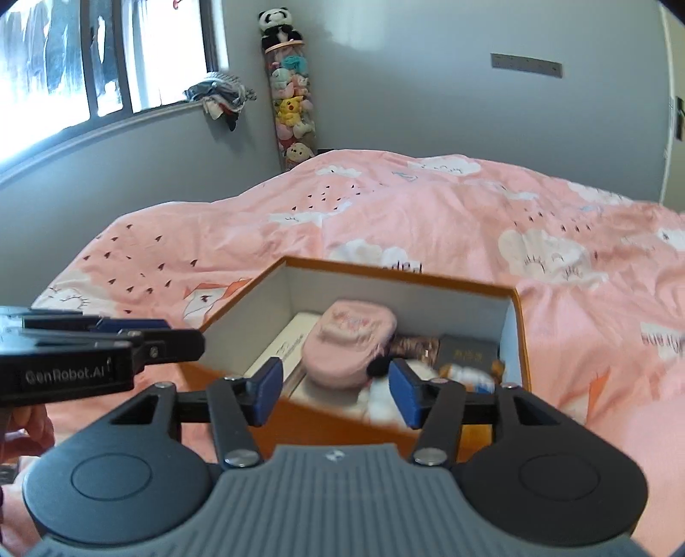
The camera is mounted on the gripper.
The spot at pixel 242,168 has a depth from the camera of 186.1 cm.
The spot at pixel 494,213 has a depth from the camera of 53.8 cm.
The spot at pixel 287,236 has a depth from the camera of 60.8 cm.
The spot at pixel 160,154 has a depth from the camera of 130.9 cm.
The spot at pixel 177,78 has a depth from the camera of 145.1 cm.
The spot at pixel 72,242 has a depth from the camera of 99.5 cm.
